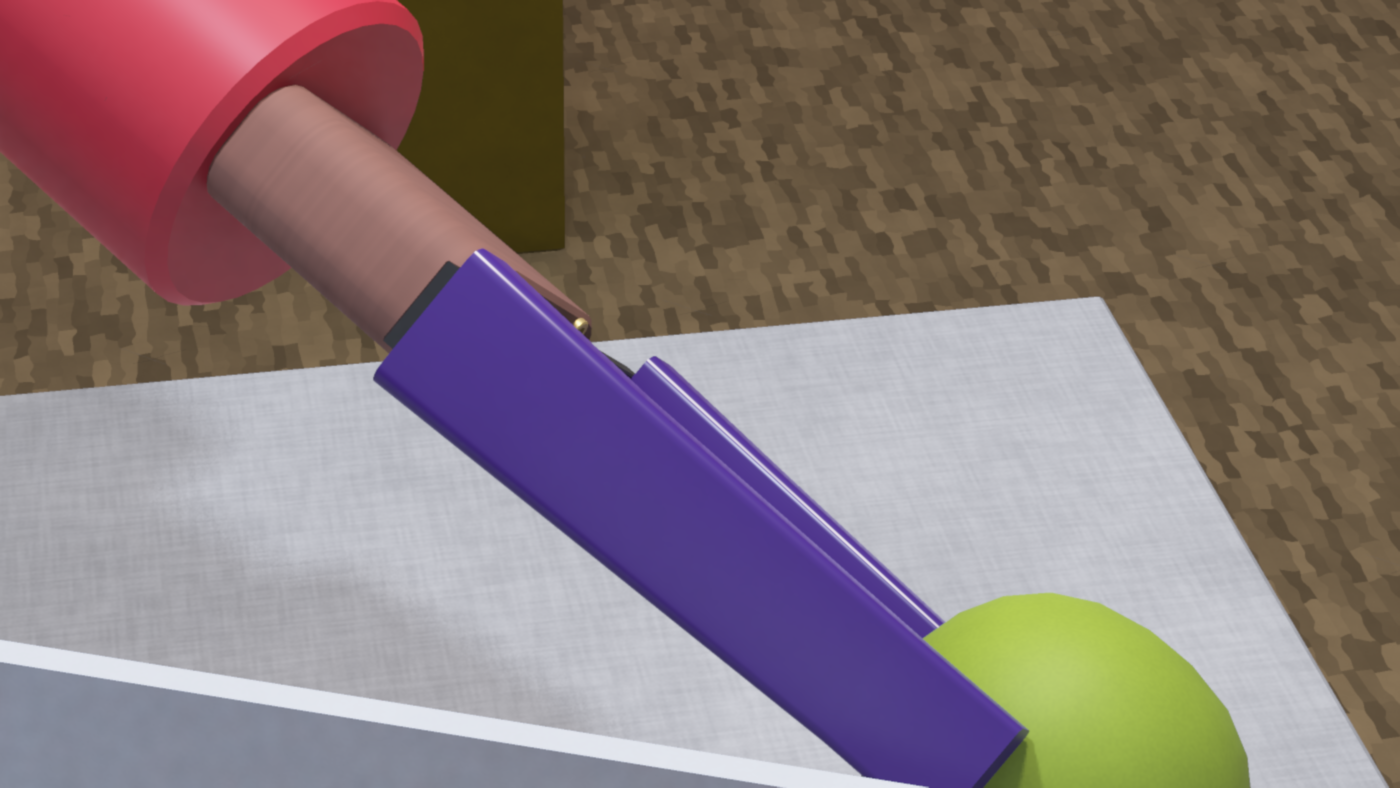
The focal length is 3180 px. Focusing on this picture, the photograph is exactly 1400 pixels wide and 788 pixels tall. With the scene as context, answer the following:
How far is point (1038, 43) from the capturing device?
266.0 cm

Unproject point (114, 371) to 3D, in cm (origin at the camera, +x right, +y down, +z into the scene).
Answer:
(-40.7, -1.6, 220.9)

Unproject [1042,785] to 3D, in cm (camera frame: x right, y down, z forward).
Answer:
(5.6, 6.4, 52.3)

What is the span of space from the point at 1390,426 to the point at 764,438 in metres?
1.38

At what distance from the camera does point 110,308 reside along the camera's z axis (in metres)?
2.28

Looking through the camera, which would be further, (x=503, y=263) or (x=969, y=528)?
(x=969, y=528)

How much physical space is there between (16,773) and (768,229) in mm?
1881

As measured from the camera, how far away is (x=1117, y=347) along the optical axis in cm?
92.1

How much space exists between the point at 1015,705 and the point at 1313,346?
1.78 meters

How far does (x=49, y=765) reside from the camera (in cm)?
52.2

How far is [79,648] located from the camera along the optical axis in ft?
2.60

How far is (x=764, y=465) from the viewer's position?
62.7cm

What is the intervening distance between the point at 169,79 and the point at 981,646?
0.18 metres

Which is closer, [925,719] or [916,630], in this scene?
[925,719]

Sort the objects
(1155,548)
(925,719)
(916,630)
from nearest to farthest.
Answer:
(925,719)
(916,630)
(1155,548)

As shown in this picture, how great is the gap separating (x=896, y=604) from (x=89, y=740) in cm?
16.5

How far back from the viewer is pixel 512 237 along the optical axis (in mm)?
2340

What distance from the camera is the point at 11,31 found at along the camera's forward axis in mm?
594

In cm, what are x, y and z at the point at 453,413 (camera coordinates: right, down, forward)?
(-4.1, 0.3, 53.1)

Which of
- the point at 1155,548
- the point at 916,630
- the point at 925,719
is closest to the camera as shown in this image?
the point at 925,719

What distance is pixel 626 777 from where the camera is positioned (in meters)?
0.50

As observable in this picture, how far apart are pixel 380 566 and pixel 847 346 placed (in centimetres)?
16.8

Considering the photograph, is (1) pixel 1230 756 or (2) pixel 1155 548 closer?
(1) pixel 1230 756
